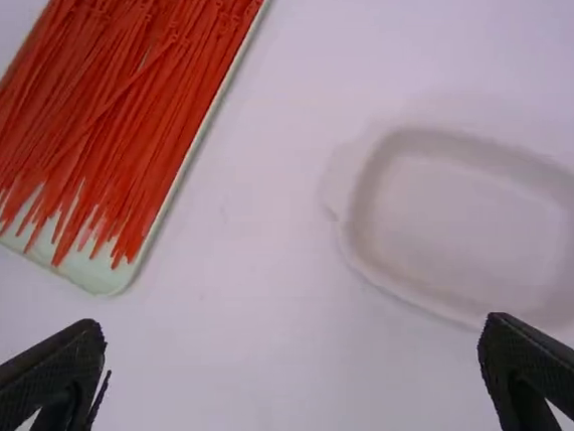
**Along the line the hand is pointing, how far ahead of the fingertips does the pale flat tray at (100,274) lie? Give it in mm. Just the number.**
234

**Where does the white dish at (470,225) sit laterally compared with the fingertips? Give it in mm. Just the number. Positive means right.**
150

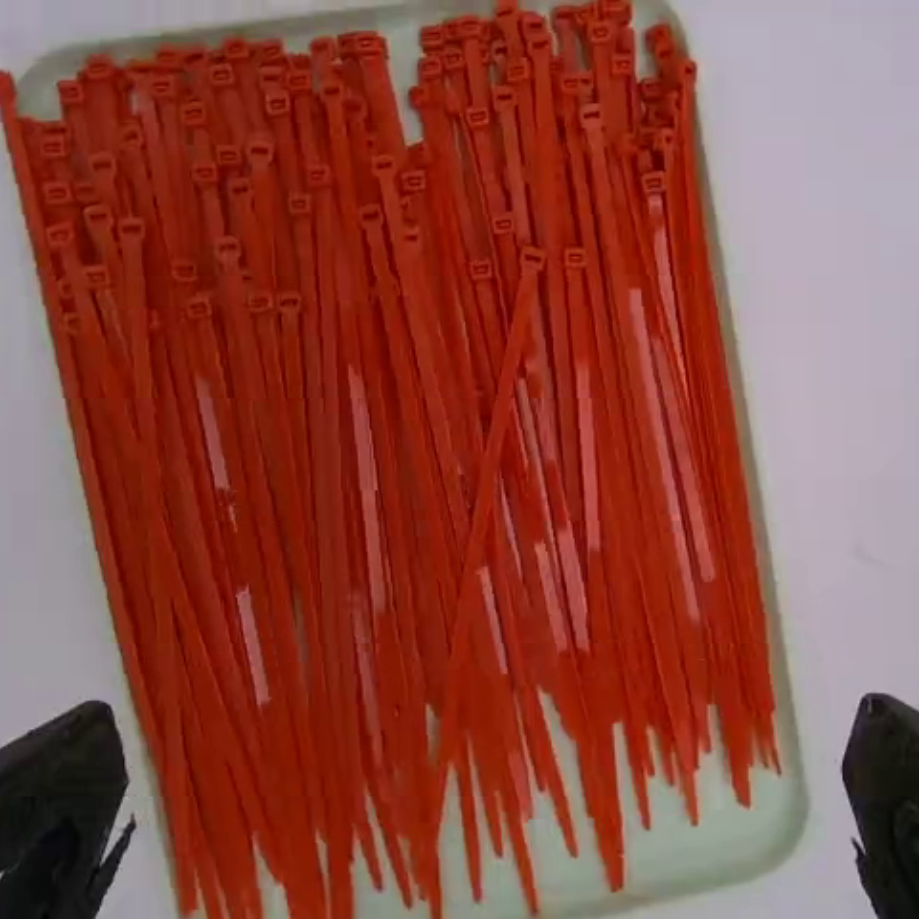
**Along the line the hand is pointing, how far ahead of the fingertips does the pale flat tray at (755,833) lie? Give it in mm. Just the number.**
150

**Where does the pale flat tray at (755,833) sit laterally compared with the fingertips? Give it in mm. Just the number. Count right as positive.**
118

